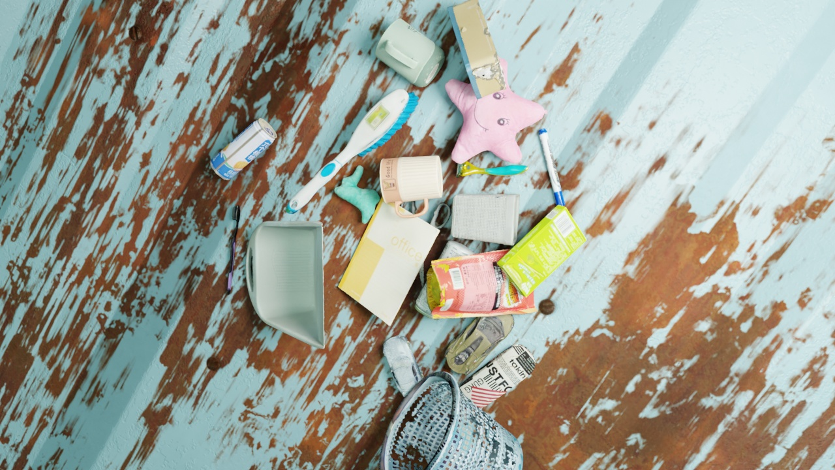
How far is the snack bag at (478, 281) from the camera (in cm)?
108.7
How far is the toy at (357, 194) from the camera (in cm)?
116.3
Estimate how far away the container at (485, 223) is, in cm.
109.2
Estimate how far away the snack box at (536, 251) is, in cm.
106.9
